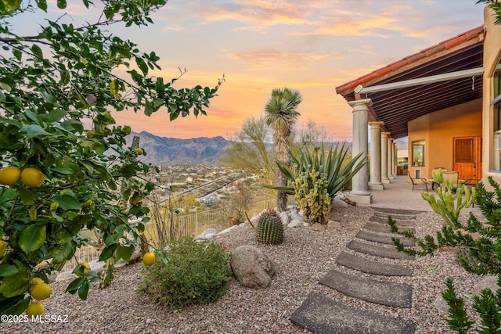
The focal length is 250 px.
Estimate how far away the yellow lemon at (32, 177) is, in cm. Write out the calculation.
Edge pixels: (20, 177), (44, 177)
Physical size ≈ 5.3 cm
Apparent size = 44 − 20 = 24 px
Distance from the camera = focal length × physical size ÷ apparent size = 250 × 5.3 ÷ 24 = 55.2 cm
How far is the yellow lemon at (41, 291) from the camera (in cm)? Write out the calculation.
Edge pixels: (30, 291), (51, 291)
Physical size ≈ 5.8 cm
Apparent size = 51 − 30 = 21 px
Distance from the camera = focal length × physical size ÷ apparent size = 250 × 5.8 ÷ 21 = 69.0 cm
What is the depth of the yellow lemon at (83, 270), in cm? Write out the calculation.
Edge pixels: (75, 273), (88, 272)
Physical size ≈ 5.0 cm
Apparent size = √((88 − 75)² + (273 − 272)²) = 13 px
Distance from the camera = focal length × physical size ÷ apparent size = 250 × 5.0 ÷ 13 = 96.2 cm
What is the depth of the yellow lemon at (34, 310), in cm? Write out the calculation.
Edge pixels: (25, 309), (44, 309)
Physical size ≈ 5.6 cm
Apparent size = 44 − 25 = 19 px
Distance from the camera = focal length × physical size ÷ apparent size = 250 × 5.6 ÷ 19 = 73.7 cm
